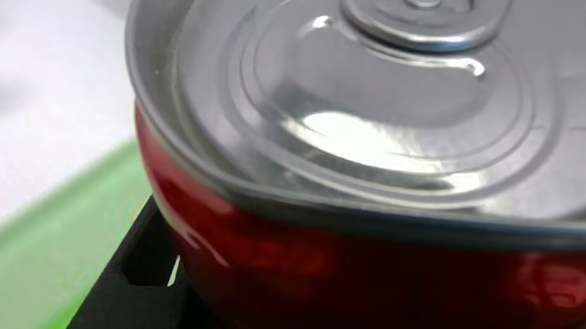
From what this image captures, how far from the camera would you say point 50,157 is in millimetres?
340

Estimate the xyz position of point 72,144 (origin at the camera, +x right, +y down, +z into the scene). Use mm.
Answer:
(-145, -14, 347)

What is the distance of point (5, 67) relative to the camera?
405mm

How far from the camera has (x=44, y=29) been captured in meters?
0.44

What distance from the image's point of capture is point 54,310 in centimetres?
26.6

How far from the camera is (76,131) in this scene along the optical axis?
1.163 ft

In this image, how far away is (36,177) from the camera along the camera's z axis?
1.078 ft

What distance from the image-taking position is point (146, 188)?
0.32 meters

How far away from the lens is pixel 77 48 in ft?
1.37

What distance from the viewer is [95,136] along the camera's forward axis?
35.2 centimetres
